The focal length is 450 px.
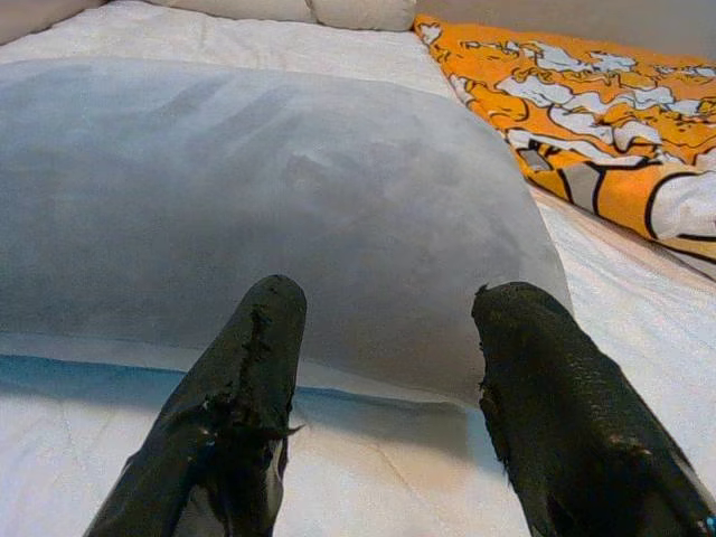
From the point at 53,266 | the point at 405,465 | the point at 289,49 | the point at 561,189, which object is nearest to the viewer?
the point at 53,266

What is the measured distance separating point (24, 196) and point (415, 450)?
0.720 feet

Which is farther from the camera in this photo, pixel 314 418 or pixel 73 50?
pixel 73 50

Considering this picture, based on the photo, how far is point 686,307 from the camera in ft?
1.212

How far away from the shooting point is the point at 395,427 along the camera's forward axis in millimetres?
254

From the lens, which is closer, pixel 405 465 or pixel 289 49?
pixel 405 465

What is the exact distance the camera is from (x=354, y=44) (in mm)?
857

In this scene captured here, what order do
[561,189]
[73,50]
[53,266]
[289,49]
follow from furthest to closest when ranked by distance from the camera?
[289,49] > [73,50] > [561,189] > [53,266]

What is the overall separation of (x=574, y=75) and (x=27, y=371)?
918 millimetres

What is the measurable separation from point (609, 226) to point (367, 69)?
476 mm

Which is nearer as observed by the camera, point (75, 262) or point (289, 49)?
point (75, 262)

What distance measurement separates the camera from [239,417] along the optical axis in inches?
2.40

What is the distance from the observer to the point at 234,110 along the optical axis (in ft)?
0.690

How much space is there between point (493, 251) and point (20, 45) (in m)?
0.775

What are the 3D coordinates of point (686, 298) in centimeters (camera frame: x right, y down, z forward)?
(27.4, 2.7, 37.9)

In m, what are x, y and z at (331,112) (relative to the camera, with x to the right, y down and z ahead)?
(-0.013, -0.074, 0.220)

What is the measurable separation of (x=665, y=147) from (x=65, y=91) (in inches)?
26.87

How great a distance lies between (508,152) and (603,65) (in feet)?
2.697

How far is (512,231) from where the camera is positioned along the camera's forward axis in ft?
0.686

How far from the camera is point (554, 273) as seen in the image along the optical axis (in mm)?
213

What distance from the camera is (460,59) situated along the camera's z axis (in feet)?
2.700

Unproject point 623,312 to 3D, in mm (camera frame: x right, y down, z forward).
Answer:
(209, 37, 356)

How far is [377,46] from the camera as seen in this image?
86.1 cm
